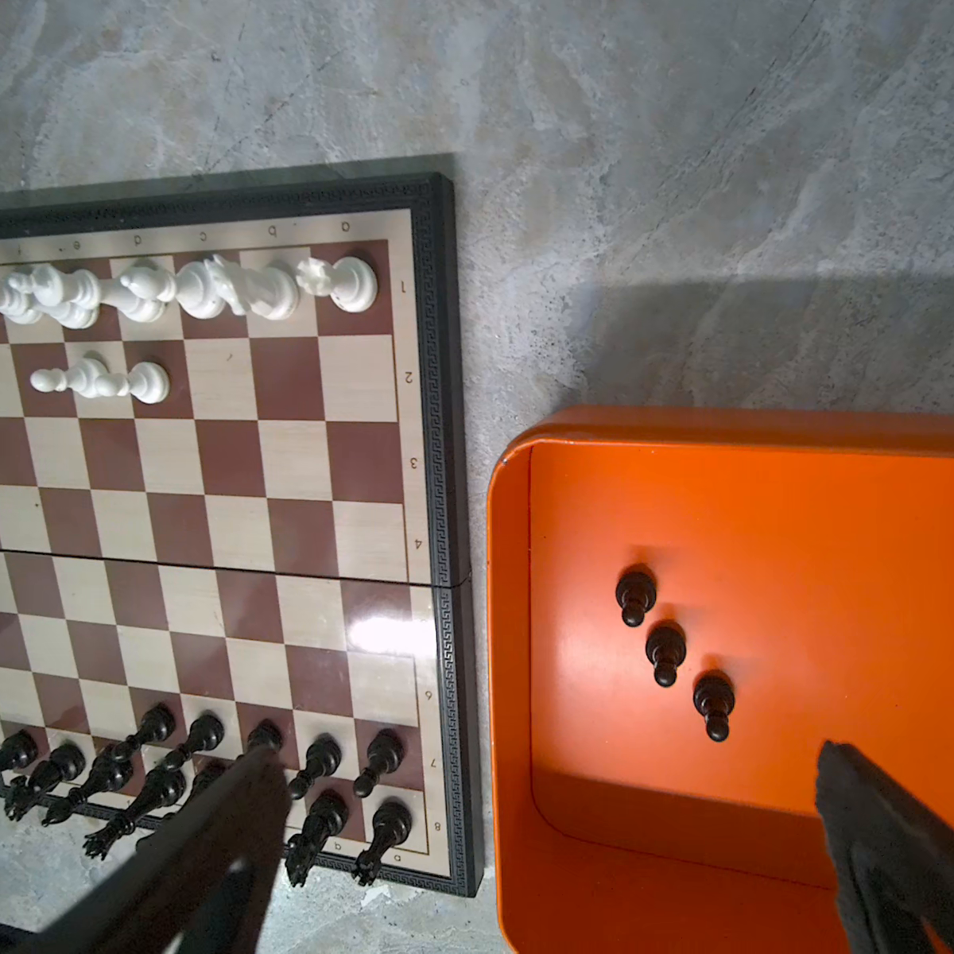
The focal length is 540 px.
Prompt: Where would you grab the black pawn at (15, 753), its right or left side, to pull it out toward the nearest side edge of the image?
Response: left

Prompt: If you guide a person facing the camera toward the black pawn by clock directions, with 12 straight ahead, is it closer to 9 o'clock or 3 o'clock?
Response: 3 o'clock

